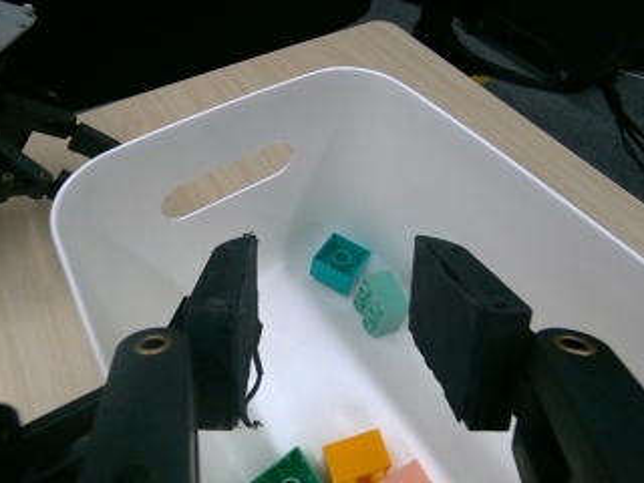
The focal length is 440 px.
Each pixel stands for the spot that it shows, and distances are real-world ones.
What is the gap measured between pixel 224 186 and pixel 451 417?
0.822ft

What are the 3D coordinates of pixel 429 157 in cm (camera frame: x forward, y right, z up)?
(23.6, 5.7, 4.4)

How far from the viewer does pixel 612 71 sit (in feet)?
5.021

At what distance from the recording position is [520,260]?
21.9 cm

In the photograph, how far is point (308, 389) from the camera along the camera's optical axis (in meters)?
0.277

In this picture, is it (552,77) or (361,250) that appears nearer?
(361,250)

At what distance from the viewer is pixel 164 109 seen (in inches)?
17.10

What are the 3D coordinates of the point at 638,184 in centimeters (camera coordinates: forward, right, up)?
(131.2, 91.6, 16.6)

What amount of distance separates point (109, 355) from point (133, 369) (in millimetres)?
95

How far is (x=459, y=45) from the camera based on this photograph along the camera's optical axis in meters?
1.601

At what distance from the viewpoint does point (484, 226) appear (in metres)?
0.228

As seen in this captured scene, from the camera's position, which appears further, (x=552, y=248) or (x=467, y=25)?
(x=467, y=25)

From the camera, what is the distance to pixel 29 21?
0.248 metres

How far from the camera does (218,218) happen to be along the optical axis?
0.260 meters

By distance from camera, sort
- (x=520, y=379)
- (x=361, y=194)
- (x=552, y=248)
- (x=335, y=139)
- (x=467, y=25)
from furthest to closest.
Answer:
(x=467, y=25), (x=361, y=194), (x=335, y=139), (x=552, y=248), (x=520, y=379)

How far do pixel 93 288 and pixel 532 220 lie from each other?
191 mm

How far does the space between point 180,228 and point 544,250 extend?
187 millimetres
